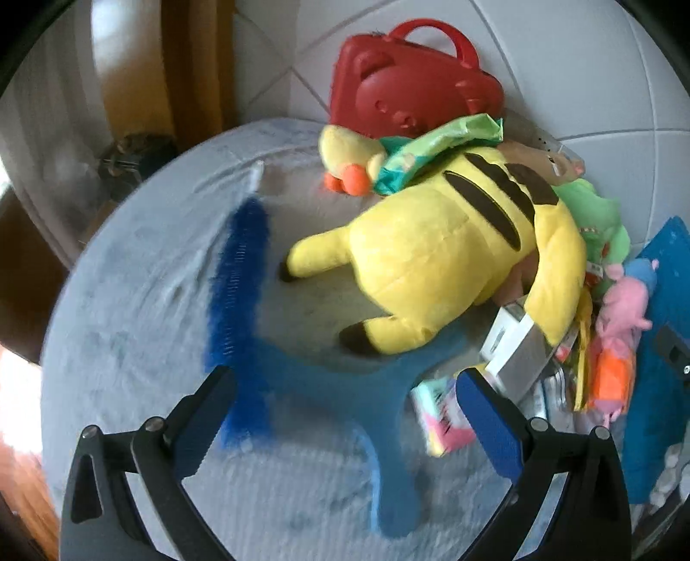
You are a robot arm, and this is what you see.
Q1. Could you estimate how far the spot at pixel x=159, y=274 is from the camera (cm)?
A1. 27.2

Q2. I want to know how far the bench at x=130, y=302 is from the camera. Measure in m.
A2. 0.245

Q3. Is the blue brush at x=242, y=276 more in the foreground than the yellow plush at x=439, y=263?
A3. no

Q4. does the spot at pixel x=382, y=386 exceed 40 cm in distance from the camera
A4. no

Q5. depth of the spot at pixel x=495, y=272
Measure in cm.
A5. 21.1

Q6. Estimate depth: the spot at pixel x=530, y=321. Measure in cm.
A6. 20.3

